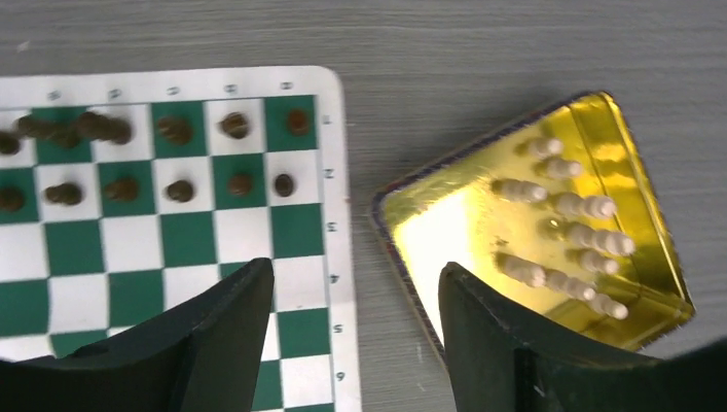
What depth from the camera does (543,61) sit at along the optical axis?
0.328m

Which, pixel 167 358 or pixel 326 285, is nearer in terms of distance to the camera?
pixel 167 358

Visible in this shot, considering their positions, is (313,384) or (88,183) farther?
(313,384)

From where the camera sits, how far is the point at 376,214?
0.269 meters

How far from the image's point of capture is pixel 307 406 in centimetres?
31.8

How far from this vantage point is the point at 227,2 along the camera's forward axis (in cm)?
29.7

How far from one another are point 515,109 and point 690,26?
15.6cm

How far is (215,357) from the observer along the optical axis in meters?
0.090

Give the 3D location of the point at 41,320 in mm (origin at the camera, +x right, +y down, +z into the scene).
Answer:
(-215, 77, 291)

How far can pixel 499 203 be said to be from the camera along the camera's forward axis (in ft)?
1.074

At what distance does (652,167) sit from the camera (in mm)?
345

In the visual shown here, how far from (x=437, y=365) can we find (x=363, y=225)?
12.0 centimetres

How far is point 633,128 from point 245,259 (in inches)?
12.07

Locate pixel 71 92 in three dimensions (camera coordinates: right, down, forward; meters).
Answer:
(-0.189, -0.074, 0.287)

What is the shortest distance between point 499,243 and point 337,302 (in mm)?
126

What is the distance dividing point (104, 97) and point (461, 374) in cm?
28.6

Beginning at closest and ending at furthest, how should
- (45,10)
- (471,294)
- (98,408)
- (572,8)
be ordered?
(98,408)
(471,294)
(45,10)
(572,8)

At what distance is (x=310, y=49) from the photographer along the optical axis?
12.04 inches

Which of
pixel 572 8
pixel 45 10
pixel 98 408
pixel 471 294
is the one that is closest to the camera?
pixel 98 408

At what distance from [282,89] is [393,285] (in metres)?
0.159

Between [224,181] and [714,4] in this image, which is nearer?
[224,181]

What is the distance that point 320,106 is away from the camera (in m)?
0.308

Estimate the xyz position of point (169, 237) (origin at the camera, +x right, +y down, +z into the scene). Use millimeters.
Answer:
(-132, 21, 300)
